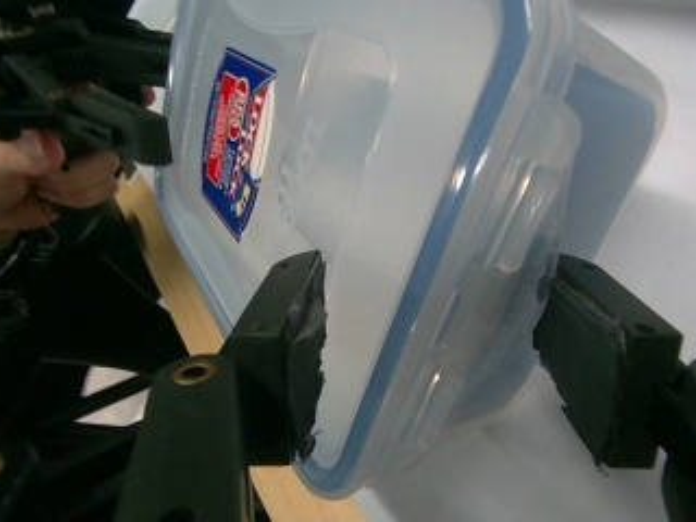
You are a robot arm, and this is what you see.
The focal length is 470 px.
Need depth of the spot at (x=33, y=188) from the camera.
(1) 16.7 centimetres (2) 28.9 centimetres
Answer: 2
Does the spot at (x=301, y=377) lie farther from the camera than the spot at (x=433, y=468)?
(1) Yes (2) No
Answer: 2
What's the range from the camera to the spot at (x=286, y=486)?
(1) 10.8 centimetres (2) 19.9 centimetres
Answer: 2
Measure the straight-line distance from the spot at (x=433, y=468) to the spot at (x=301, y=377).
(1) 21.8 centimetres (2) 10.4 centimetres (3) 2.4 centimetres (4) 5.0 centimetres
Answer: 2
